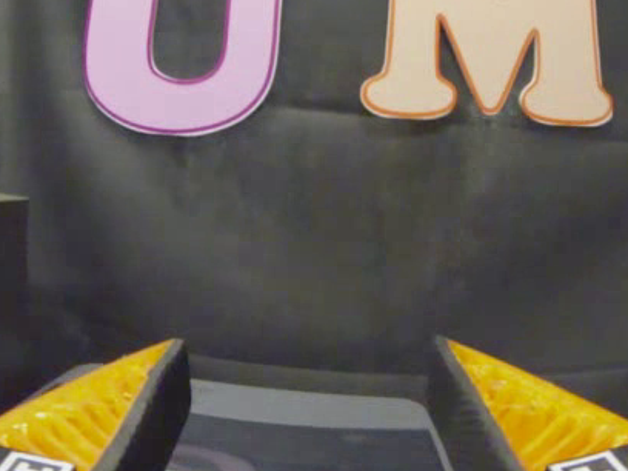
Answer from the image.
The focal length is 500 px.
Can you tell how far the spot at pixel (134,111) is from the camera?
57.3 centimetres
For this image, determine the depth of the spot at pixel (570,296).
58.2 centimetres
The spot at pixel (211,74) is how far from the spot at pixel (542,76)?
39.3 centimetres
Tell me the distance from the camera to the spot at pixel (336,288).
59.2 centimetres
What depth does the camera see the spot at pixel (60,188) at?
61.6 centimetres
